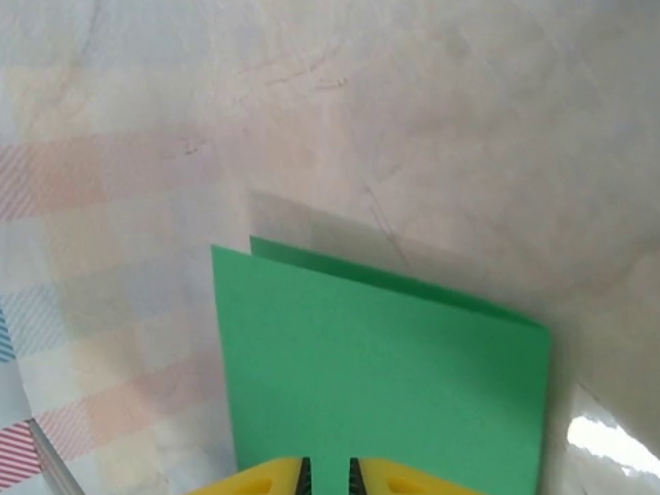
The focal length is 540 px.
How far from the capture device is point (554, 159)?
8.9 centimetres

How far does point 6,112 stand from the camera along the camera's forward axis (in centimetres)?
35.8

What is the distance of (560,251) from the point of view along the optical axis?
0.301 feet

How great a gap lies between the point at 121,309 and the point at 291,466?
21.8cm

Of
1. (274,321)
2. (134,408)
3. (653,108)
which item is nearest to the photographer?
(653,108)

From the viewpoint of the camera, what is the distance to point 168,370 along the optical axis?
24.5cm

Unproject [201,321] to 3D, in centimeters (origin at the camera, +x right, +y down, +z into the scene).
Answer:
(-4.9, 2.9, 20.6)

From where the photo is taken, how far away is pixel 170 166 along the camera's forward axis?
0.194 m

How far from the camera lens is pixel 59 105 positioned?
0.270 m

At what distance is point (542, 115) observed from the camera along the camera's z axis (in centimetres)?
8.9

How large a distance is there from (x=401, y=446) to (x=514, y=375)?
37 millimetres

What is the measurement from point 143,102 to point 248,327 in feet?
0.315

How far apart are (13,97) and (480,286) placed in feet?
1.111

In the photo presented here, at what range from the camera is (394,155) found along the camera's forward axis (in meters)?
0.114

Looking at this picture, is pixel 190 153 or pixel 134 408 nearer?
pixel 190 153

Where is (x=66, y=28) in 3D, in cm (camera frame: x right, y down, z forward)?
(-11.4, -9.5, 23.8)

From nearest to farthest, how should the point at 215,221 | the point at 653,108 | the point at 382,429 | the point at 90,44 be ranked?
the point at 653,108 < the point at 382,429 < the point at 215,221 < the point at 90,44

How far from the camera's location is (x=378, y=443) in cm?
12.9

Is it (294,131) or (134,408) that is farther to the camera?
(134,408)

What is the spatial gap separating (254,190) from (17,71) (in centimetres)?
23.8

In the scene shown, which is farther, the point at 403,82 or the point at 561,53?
the point at 403,82

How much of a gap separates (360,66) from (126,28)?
118mm

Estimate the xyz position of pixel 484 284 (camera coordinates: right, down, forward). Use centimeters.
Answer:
(3.0, 0.7, 10.5)
